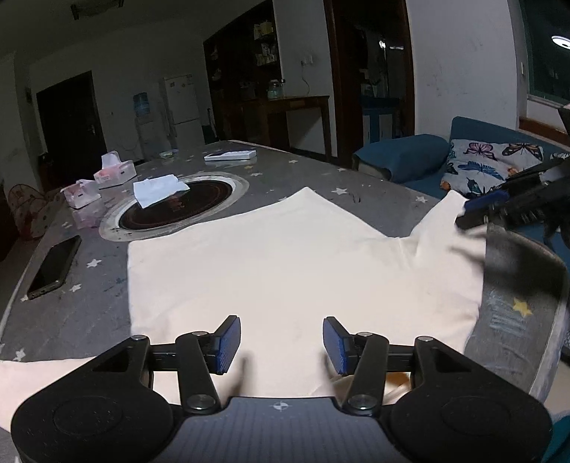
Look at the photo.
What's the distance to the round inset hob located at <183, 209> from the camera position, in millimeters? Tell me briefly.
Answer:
I'd say 466 millimeters.
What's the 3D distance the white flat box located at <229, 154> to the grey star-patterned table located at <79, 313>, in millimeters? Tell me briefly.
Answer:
Somewhere around 592 millimeters.
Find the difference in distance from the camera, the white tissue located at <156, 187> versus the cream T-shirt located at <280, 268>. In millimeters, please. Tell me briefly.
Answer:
The white tissue located at <156, 187> is 323 millimeters farther back.
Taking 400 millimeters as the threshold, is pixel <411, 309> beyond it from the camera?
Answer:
nope
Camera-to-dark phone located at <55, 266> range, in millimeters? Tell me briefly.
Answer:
About 319 millimeters from the camera.
